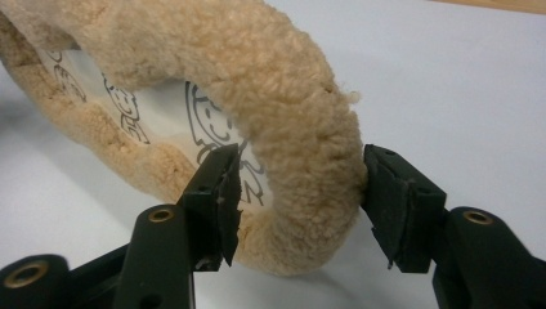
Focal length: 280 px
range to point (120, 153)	18.6 cm
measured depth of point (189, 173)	16.0 cm
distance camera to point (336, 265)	14.7 cm
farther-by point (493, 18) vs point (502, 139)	8.1 cm
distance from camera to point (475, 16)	26.7 cm
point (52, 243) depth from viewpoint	17.9 cm
